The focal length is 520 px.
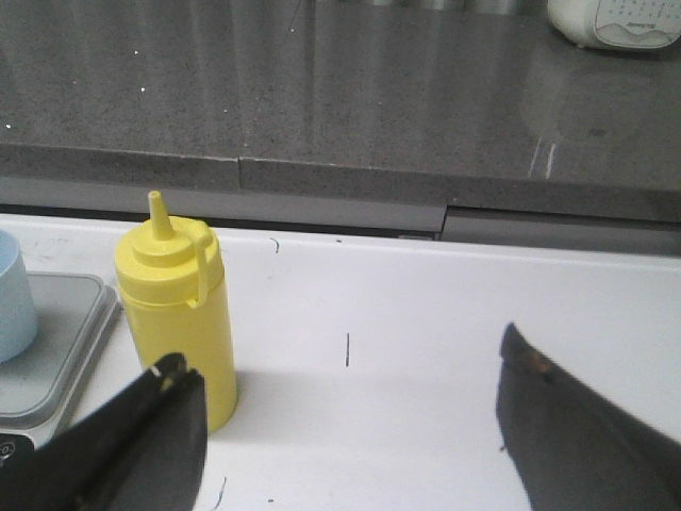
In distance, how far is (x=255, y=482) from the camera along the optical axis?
370 millimetres

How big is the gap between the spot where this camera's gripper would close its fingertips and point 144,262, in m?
0.213

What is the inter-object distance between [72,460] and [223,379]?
0.311m

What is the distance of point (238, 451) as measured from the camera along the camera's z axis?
15.22 inches

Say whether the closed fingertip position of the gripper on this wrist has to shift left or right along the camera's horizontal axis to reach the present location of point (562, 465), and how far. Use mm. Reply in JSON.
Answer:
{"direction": "right", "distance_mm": 33}

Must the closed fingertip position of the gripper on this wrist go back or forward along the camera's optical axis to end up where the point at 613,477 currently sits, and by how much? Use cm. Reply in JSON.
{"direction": "back", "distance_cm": 4.7}

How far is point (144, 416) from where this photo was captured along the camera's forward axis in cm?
8.7

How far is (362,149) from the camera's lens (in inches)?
22.27

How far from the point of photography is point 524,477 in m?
0.102

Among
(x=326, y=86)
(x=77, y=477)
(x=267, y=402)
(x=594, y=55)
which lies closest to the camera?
(x=77, y=477)

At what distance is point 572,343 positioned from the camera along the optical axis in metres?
0.489

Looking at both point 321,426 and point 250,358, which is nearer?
point 321,426

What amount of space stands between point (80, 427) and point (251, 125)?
1.768ft

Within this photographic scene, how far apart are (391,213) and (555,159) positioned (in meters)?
0.188

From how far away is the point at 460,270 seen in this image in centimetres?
56.1

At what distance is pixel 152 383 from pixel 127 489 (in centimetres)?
1.9

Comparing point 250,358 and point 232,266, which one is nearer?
point 250,358

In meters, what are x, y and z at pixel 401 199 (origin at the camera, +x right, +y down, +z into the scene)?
(0.068, -0.047, 0.557)

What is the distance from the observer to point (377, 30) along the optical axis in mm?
904

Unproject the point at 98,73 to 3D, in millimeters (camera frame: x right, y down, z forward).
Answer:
(-306, -217, 678)

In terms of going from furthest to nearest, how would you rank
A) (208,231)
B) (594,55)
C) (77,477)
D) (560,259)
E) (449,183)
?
(594,55) > (560,259) > (449,183) > (208,231) > (77,477)

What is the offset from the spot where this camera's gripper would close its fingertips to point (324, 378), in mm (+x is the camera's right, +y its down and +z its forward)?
(-14, 82, 327)

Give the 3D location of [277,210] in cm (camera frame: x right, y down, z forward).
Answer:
(-6.7, -3.7, 58.3)

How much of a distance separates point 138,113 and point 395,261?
33.4 cm

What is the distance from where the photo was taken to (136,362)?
444 mm

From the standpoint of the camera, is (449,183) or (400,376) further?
(449,183)

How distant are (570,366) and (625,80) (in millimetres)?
516
